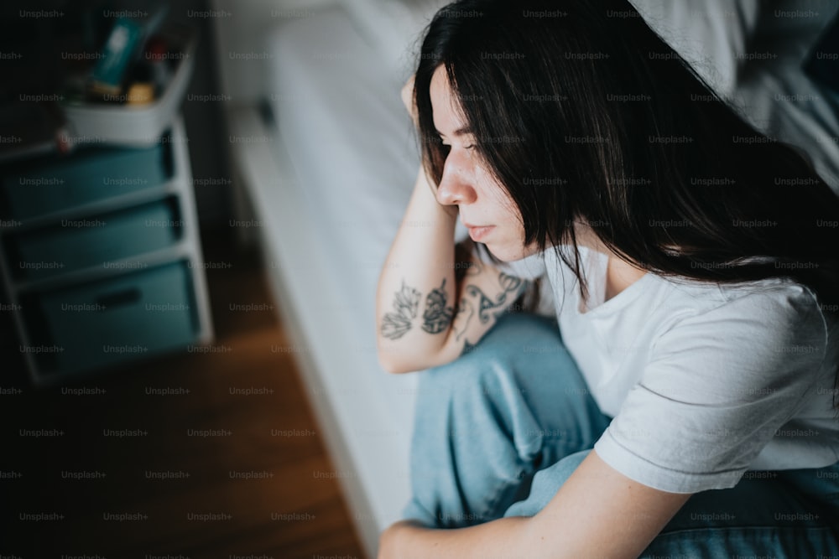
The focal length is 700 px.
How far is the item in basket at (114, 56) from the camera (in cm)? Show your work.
Opposite edges: (133, 18), (100, 94)
Actual size: about 14.0 cm
Size in pixels = sqrt((133 - 100)^2 + (94 - 18)^2) = 83 px
Distance = focal length * actual size / size in pixels = 700 * 14.0 / 83 = 118.1 cm
